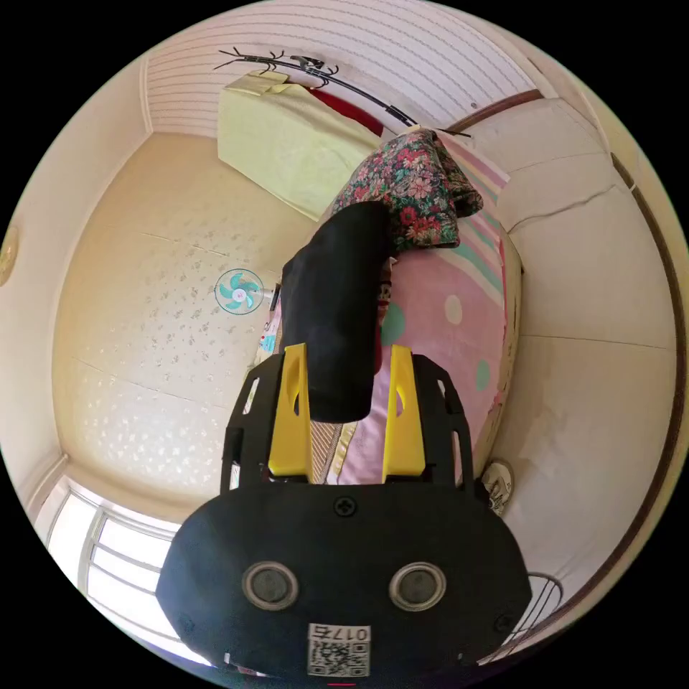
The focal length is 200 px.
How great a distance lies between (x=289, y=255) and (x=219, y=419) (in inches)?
67.46

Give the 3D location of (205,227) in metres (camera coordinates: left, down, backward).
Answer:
(1.230, -1.087, -1.307)

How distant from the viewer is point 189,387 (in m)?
1.516

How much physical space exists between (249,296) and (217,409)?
1.126m

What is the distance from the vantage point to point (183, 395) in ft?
4.928

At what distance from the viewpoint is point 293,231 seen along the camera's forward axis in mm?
1625

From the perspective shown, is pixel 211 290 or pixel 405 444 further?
pixel 211 290

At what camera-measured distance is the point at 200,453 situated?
5.488 feet

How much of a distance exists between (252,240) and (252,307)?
1.997 ft

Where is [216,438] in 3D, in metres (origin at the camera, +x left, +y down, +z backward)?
(1.347, 0.909, -1.721)

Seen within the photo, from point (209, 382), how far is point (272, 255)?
1.290 m

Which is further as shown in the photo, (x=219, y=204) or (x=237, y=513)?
(x=219, y=204)

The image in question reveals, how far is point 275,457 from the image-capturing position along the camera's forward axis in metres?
0.062

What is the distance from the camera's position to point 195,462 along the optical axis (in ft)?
5.451

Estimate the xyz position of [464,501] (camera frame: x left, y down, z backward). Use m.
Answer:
(-0.035, 0.044, -0.043)

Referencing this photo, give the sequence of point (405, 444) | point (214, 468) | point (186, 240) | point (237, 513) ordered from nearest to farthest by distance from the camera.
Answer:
point (237, 513), point (405, 444), point (186, 240), point (214, 468)

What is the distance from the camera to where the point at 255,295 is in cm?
155.8

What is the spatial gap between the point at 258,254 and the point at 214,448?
199.3 cm

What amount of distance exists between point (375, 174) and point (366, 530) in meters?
0.377

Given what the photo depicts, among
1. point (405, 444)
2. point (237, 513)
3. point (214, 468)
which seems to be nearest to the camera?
point (237, 513)

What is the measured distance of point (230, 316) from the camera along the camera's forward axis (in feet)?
5.133

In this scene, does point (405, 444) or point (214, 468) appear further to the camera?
point (214, 468)

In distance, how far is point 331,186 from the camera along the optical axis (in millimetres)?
1263
